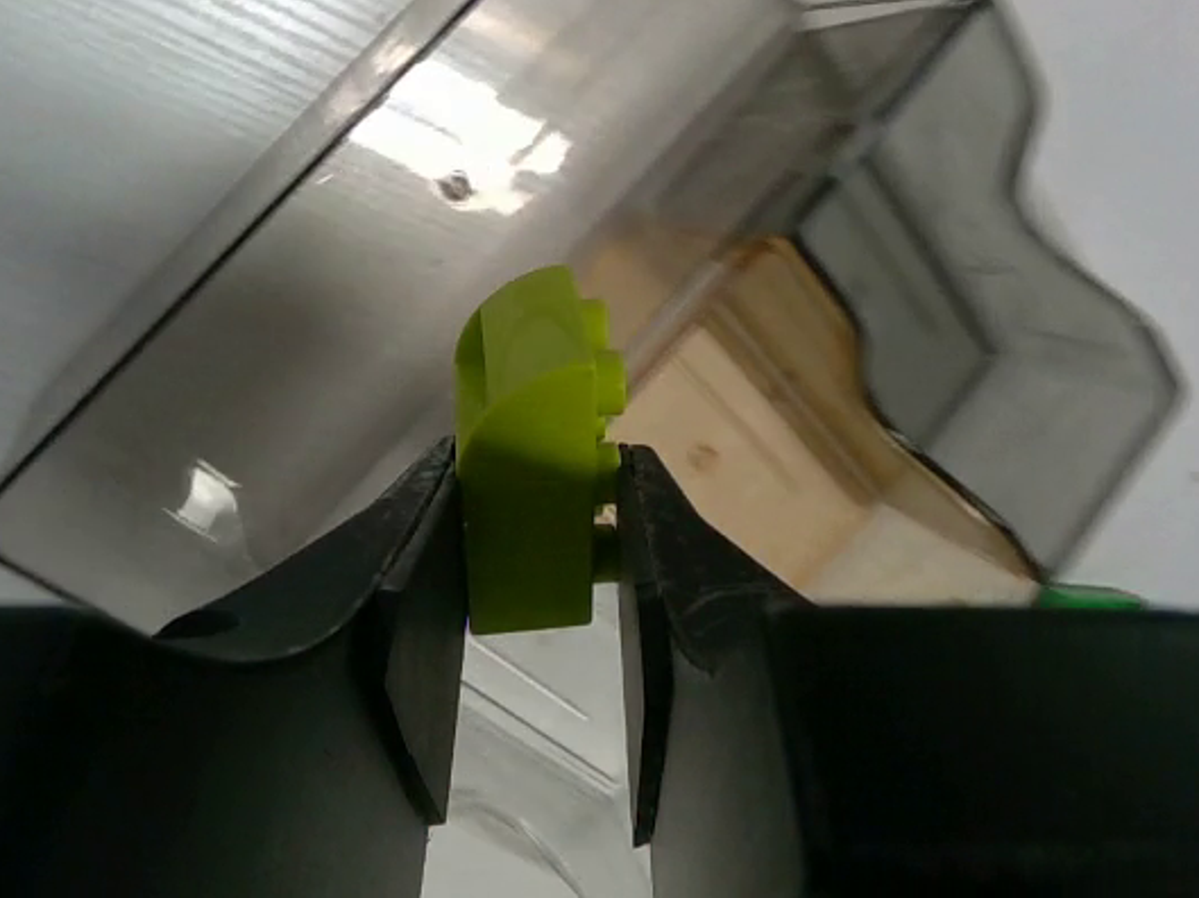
[request] Give the depth of the yellow-green lego @ (538, 375) relative to the camera. Use meters. Roughly is fine.
[reply] around 0.12 m
[request] Tell me how long the yellow-green lego @ (538, 375) is, end to end. Use meters. Roughly is fine.
[reply] around 0.06 m
[request] Can you tell whether the yellow-green lego @ (538, 375) is broader than 0.04 m?
[reply] no
